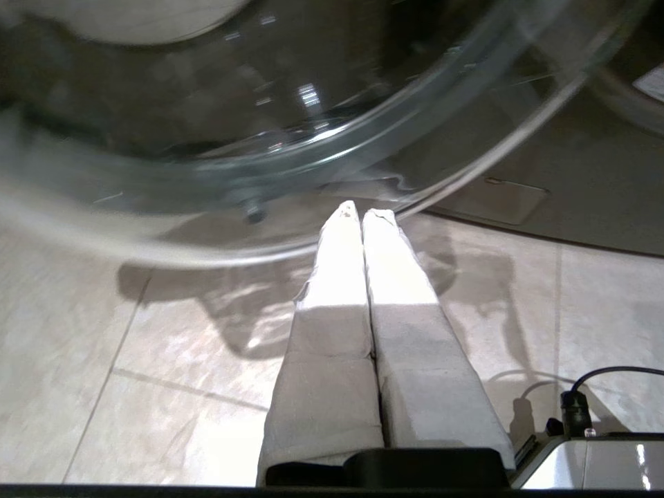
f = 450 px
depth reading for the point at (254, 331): 28 inches
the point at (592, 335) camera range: 29 inches
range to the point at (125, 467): 25 inches
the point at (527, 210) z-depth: 29 inches
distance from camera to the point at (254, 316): 29 inches
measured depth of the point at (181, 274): 30 inches
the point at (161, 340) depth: 28 inches
